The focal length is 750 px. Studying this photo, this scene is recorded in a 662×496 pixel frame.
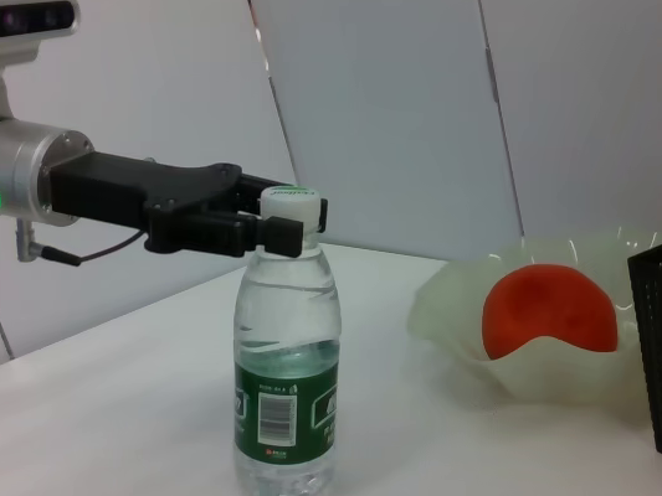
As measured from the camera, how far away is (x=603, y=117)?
572 mm

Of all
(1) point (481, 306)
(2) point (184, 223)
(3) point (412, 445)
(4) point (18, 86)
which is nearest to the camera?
(2) point (184, 223)

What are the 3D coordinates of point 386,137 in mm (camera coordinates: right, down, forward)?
(60, -120, 809)

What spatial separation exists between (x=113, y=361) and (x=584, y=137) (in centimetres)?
48.8

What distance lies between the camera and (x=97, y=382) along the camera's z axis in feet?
2.317

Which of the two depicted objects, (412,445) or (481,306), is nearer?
(412,445)

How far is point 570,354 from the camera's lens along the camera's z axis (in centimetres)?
41.9

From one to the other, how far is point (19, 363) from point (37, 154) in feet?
1.550

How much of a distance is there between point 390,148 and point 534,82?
0.727 feet

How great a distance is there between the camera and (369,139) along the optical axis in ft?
2.746

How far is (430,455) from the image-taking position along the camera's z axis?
1.467 ft

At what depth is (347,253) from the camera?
36.53 inches

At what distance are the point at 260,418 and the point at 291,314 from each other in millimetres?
62

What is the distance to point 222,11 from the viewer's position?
934 millimetres

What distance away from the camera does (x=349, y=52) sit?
2.669 ft

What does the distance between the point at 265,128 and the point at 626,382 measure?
651mm

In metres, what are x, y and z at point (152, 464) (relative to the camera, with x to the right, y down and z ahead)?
(-0.123, 0.149, 0.524)

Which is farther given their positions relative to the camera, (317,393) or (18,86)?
(18,86)

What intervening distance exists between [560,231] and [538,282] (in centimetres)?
17.2

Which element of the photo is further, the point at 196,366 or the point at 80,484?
the point at 196,366

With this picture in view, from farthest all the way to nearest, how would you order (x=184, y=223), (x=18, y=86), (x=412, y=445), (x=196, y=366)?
(x=18, y=86) > (x=196, y=366) > (x=412, y=445) > (x=184, y=223)

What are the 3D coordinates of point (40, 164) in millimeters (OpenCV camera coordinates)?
(-157, -46, 414)

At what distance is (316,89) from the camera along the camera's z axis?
0.893 meters
